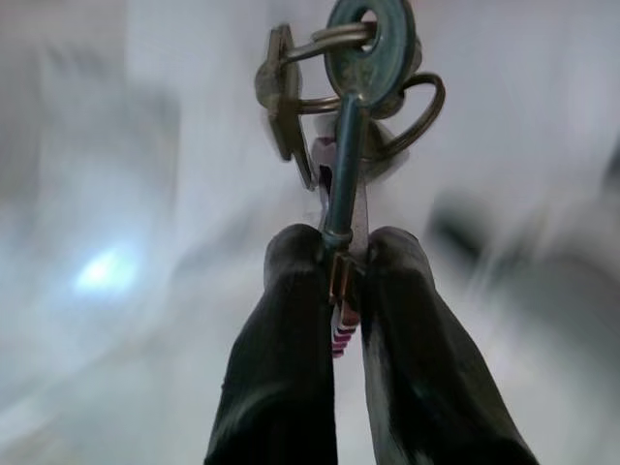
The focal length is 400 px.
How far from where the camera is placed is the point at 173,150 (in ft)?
2.489

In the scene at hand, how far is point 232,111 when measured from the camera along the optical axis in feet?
2.346

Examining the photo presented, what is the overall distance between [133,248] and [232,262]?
0.767ft

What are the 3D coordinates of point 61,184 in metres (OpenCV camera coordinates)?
(-0.551, -0.103, 0.875)

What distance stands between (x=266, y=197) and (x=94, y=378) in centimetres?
61.0

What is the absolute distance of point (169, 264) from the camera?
2.611 feet

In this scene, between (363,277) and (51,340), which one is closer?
(363,277)

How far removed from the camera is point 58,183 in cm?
87.8

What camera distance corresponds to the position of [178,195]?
0.766 metres

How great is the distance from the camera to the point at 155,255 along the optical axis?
31.68 inches

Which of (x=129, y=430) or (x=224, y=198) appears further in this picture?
(x=129, y=430)

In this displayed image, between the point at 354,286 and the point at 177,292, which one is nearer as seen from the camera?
the point at 354,286

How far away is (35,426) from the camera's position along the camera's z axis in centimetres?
95.2

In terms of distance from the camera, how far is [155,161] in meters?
0.775

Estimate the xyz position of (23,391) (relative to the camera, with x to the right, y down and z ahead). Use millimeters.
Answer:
(-697, 393, 963)

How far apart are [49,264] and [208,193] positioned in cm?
46.1

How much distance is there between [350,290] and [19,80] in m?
1.088

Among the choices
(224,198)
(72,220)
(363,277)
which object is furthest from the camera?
(72,220)

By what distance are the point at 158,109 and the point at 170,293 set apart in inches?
14.31

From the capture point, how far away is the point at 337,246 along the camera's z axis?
0.088 m

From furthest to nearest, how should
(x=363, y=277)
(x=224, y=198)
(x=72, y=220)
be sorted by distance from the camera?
1. (x=72, y=220)
2. (x=224, y=198)
3. (x=363, y=277)

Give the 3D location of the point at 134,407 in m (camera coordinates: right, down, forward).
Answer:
(-0.392, 0.394, 0.879)

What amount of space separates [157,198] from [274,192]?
24.8 centimetres
